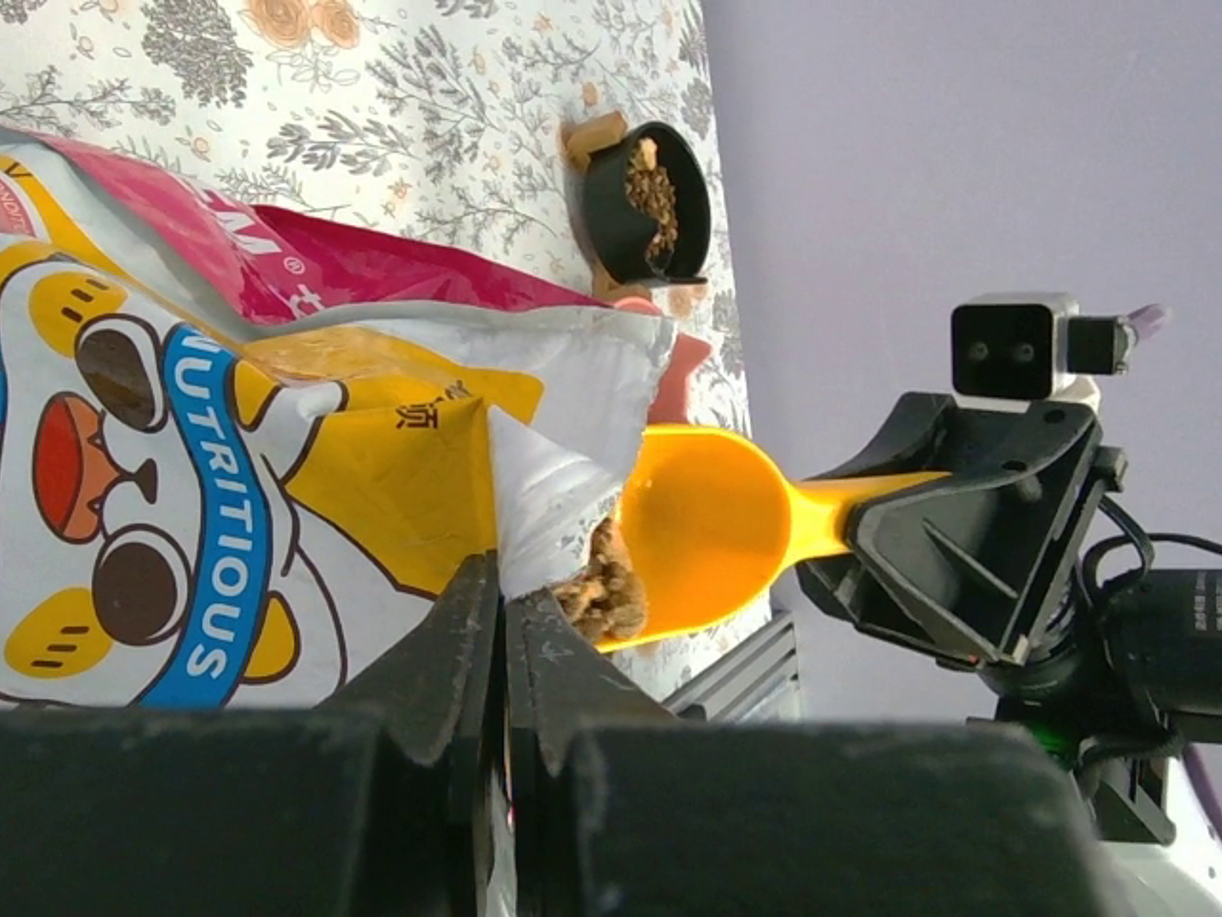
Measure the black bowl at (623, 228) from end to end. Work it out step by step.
Physical span ≈ 12.5 cm
Edge pixels: (645, 123), (645, 285)
Span in pixels = 285 − 123 = 162 px
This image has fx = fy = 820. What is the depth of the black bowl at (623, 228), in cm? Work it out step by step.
Distance = focal length × physical span ÷ span in pixels = 820 × 12.5 ÷ 162 = 63.3 cm
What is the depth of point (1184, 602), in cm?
31.5
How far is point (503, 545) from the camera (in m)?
0.14
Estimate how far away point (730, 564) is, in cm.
24.0
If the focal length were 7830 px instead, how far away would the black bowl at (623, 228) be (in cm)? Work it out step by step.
Distance = focal length × physical span ÷ span in pixels = 7830 × 12.5 ÷ 162 = 604.2 cm
